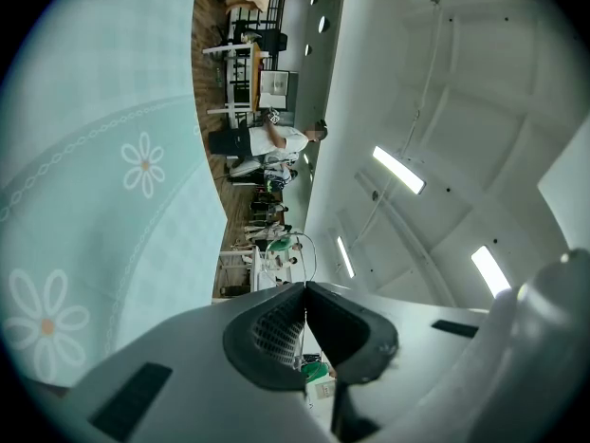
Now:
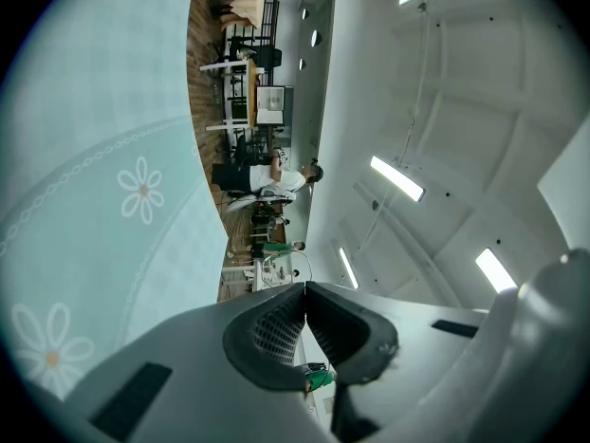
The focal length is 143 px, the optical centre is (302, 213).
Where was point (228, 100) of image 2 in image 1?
[230, 83]
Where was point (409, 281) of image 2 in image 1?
[404, 273]
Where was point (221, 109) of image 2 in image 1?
[223, 93]
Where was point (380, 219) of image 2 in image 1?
[379, 210]
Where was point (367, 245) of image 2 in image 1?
[365, 235]
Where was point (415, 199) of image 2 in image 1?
[416, 192]
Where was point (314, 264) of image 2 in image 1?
[312, 253]
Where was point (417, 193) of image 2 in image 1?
[418, 186]
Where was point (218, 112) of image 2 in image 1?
[220, 95]
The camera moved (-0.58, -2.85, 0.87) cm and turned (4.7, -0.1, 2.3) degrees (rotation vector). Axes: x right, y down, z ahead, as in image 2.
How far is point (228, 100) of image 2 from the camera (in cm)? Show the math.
In image 1: (230, 83)
Lens distortion: too large to triangulate
Depth by eye ≈ 234.3 cm
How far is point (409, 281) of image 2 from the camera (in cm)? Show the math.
In image 1: (404, 273)
Lens distortion: too large to triangulate
Depth by eye ≈ 249.9 cm
